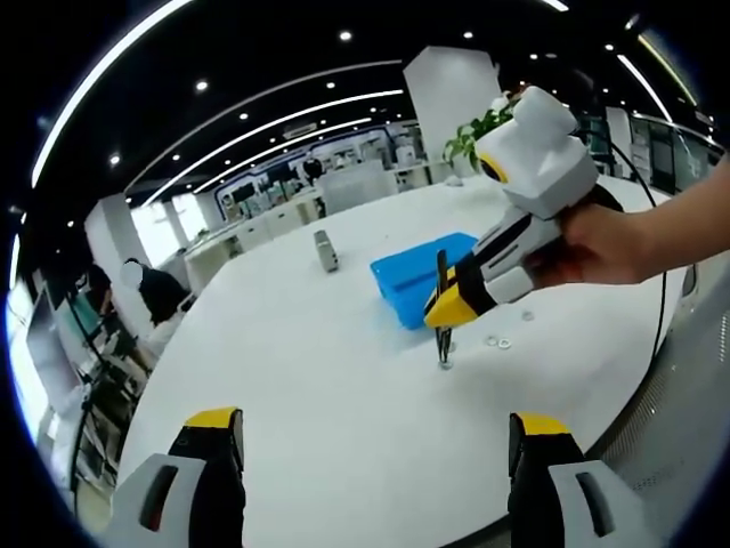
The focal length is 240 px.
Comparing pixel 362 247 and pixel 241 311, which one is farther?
pixel 362 247

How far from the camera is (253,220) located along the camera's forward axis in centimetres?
230.8

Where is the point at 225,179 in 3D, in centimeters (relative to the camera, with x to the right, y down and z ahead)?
(-360.0, -274.3, 432.2)

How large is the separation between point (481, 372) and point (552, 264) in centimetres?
12.5

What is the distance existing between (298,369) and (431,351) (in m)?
0.170

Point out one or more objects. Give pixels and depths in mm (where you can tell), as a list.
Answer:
- blue container (411, 281): 383 mm
- washer (446, 363): 240 mm
- table (319, 378): 270 mm
- tweezers (441, 329)

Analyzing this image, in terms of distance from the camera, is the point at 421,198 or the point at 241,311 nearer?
the point at 241,311

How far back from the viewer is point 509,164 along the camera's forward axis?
117 mm

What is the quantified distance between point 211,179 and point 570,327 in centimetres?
635.6

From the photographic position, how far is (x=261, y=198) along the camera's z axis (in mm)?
4198

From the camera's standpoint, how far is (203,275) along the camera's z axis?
8.576 feet

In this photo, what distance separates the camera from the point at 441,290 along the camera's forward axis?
19.2cm

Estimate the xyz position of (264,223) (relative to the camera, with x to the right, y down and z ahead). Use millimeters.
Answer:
(-1258, -807, 2347)

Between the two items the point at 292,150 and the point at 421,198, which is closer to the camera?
the point at 421,198

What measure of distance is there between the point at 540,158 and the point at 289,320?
0.407 metres

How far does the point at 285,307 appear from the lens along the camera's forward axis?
43.9cm

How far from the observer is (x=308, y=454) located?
187 mm

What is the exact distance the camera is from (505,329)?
25.3 centimetres
